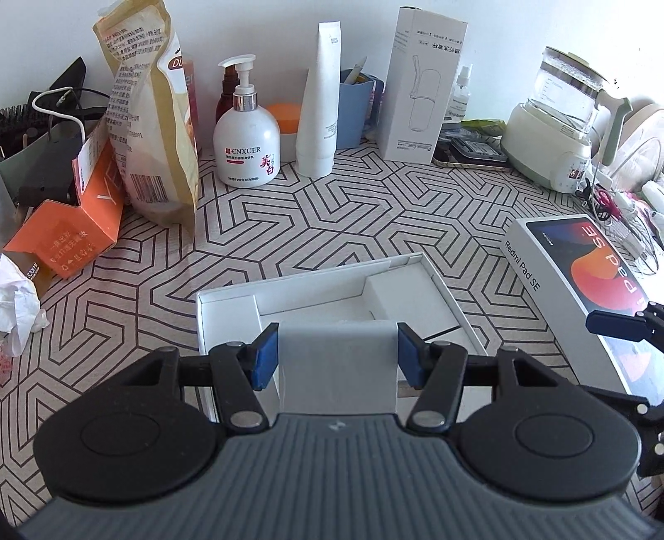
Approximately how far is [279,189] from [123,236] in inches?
7.04

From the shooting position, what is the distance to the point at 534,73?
472 mm

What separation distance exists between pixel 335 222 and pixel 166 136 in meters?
0.18

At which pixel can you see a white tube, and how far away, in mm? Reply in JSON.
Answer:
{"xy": [321, 103], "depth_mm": 290}

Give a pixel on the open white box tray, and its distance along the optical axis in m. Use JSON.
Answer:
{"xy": [450, 305], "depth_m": 0.208}

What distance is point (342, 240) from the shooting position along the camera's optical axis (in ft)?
0.95

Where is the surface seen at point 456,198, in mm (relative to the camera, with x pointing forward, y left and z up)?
(366, -152, 72)

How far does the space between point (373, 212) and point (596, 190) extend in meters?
0.47

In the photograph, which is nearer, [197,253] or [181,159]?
[181,159]

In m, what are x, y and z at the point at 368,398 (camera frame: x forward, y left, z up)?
(0.125, -0.014, -0.062)

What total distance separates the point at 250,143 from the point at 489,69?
18.33 inches

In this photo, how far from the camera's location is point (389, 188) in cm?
36.1

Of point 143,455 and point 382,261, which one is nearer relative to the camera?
point 143,455

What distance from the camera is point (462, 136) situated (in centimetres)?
46.8

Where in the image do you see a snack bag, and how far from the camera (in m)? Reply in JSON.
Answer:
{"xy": [154, 125], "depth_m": 0.186}

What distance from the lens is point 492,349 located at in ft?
0.73

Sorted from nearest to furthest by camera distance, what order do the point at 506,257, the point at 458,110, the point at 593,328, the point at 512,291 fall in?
the point at 593,328
the point at 512,291
the point at 506,257
the point at 458,110

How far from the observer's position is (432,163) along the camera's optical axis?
1.389 ft

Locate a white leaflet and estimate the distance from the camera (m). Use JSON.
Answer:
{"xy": [335, 365], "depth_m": 0.128}

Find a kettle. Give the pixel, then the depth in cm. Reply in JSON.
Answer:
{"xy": [559, 120], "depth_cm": 36.2}

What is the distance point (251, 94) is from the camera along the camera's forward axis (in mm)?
279

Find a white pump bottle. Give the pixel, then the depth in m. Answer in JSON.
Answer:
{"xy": [246, 141], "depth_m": 0.290}

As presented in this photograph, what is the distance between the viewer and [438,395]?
0.07 metres
